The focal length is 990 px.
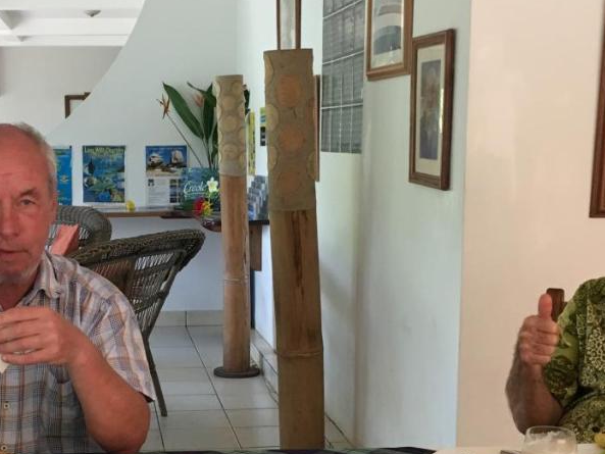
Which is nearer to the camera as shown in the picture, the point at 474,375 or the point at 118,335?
the point at 118,335

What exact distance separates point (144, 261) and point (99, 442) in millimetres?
2676

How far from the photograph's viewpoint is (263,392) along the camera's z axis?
5371mm

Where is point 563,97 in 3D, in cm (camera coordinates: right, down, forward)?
(72, -35, 290)

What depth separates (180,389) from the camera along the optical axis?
5.39 m

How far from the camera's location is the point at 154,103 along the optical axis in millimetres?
7180

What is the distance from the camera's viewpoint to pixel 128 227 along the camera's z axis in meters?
7.24

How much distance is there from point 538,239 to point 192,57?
4.69 metres

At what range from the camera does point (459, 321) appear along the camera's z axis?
2.95 meters

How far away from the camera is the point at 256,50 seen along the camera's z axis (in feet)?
21.1

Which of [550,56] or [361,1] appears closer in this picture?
[550,56]

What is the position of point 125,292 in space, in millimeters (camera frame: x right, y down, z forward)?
(-795, 293, 4411)

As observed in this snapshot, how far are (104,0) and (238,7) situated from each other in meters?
4.11

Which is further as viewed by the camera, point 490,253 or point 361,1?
point 361,1

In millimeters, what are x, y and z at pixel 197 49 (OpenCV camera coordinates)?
(-761, -1267, 7215)

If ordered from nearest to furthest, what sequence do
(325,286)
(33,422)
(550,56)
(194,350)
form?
(33,422) < (550,56) < (325,286) < (194,350)

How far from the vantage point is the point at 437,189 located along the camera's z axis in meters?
3.11

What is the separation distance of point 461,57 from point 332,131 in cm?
176

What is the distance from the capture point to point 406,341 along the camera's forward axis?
3.51 m

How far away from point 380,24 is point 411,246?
87 cm

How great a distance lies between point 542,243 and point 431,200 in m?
0.41

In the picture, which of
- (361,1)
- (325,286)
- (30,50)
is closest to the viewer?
(361,1)

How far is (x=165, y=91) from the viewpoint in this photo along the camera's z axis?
717 cm
